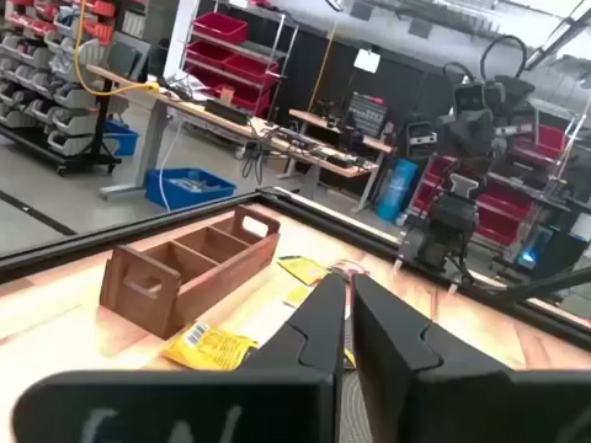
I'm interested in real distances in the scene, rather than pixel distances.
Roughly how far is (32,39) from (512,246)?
14.893 feet

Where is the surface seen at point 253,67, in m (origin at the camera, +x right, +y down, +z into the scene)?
(-0.508, -1.872, 4.859)

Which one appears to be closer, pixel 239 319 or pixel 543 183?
pixel 239 319

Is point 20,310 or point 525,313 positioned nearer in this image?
point 20,310

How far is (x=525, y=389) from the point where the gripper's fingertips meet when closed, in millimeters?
76

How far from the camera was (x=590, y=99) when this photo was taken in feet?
13.133

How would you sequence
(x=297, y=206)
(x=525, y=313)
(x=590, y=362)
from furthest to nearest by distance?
1. (x=297, y=206)
2. (x=525, y=313)
3. (x=590, y=362)

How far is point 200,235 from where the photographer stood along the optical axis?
0.497 meters

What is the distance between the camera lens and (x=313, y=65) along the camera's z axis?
4914mm

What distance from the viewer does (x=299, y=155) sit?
6.820ft

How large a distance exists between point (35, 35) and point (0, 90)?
46.7 centimetres

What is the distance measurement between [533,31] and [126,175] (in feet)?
13.864

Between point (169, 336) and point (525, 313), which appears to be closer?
point (169, 336)

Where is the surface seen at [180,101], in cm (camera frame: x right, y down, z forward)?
(-66.2, -69.4, 233.2)

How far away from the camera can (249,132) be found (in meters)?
2.180

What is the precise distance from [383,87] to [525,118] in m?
4.478

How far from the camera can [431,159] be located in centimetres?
63.8

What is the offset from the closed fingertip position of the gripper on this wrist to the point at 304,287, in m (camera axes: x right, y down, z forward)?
(-0.002, 0.070, 0.435)

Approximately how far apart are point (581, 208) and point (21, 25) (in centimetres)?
469.0

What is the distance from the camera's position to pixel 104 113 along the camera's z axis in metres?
2.915

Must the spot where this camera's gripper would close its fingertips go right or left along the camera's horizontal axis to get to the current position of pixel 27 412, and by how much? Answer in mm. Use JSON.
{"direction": "left", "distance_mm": 39}

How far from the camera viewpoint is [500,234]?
4.173 metres

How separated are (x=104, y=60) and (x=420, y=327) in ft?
9.909

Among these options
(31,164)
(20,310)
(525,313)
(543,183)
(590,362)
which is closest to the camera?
(20,310)

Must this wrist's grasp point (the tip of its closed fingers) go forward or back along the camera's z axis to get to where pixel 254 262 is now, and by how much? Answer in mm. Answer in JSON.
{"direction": "forward", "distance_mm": 399}

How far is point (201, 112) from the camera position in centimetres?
227.7

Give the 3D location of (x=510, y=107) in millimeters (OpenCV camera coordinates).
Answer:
(317, -168, 571)
